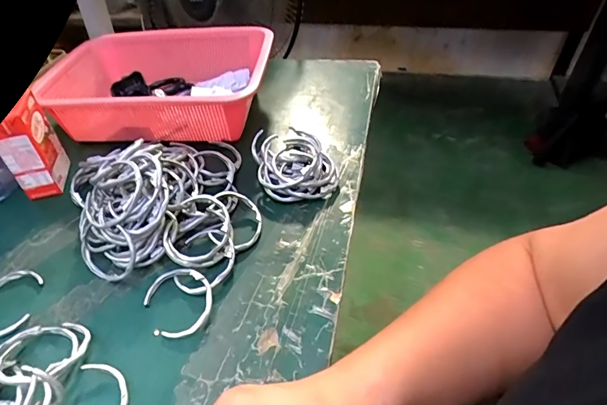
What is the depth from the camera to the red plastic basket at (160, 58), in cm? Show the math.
Edge pixels: (32, 85), (260, 83)
Actual span parallel to the image plane ≈ 32.2 cm
Apparent span = √((260 - 32)² + (85 - 83)²) = 228 px
Focal length ≈ 400 px
Distance = focal length · actual span / apparent span = 400 · 32.2 / 228 = 56.5 cm
